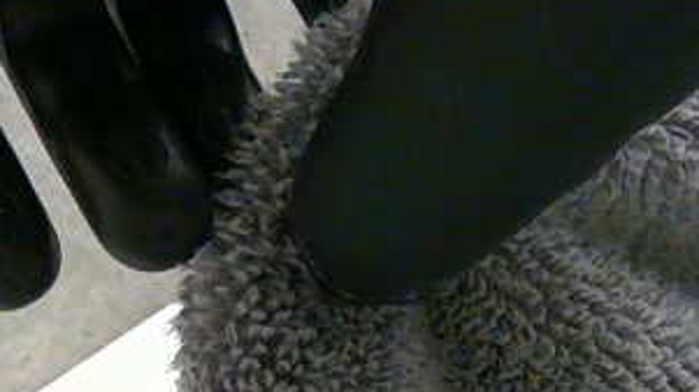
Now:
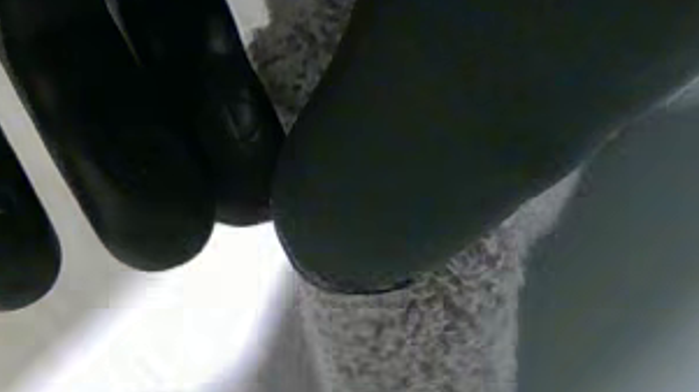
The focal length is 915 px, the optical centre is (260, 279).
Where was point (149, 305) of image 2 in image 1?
out of view
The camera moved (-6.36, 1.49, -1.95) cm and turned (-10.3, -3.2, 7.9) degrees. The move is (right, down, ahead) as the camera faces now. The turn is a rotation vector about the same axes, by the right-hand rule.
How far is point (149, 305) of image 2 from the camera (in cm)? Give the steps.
Match in image 1: out of view, so can't triangulate
Depth by eye ≈ 60.4 cm
